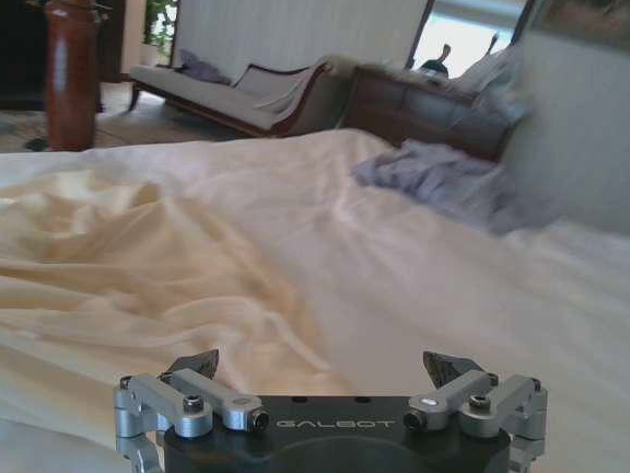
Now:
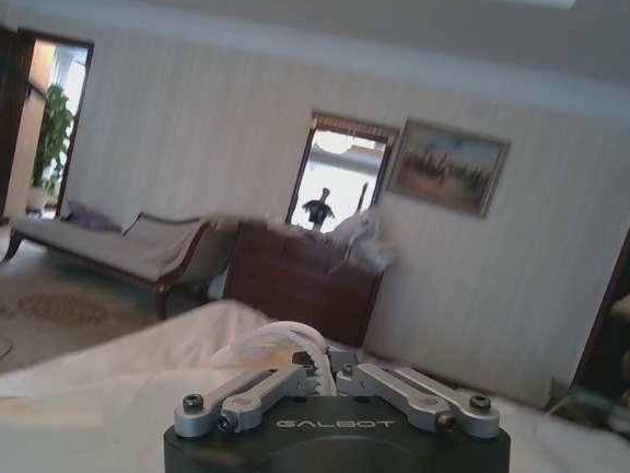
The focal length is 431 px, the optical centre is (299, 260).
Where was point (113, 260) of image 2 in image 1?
[226, 109]
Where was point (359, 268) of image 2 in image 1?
[487, 119]
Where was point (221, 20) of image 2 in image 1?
out of view
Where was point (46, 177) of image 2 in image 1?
[156, 33]
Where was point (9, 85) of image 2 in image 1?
out of view
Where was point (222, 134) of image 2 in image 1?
out of view
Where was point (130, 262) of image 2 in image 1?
[243, 111]
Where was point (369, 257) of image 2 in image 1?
[500, 107]
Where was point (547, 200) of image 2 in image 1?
out of view
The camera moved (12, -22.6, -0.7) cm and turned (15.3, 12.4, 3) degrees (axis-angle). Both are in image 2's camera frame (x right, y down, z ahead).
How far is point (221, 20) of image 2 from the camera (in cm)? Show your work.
In image 1: out of view, so can't triangulate
Depth by eye: about 370.0 cm
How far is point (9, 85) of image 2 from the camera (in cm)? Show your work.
In image 1: out of view, so can't triangulate
Depth by eye: about 420.9 cm
